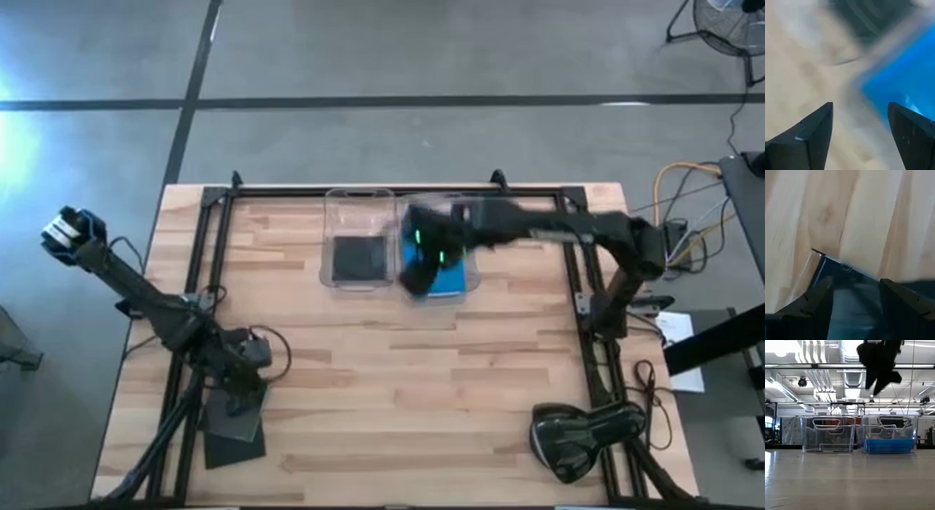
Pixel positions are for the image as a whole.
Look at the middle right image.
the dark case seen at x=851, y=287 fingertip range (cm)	5.4
